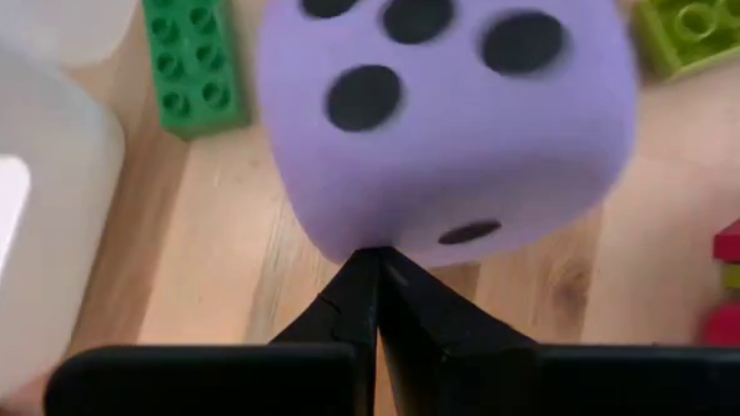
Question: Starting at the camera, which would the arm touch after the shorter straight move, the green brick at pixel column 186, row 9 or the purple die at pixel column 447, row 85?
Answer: the purple die

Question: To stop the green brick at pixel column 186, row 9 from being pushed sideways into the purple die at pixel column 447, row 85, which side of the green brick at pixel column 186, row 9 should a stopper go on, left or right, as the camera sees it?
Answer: right

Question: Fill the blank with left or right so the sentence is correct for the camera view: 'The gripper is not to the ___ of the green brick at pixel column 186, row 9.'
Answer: left

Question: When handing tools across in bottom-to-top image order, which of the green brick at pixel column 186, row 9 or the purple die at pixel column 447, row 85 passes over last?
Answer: the green brick

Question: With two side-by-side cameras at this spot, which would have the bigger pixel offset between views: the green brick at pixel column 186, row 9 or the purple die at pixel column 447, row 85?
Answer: the purple die

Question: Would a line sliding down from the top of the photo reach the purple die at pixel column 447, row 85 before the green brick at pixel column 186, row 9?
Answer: no

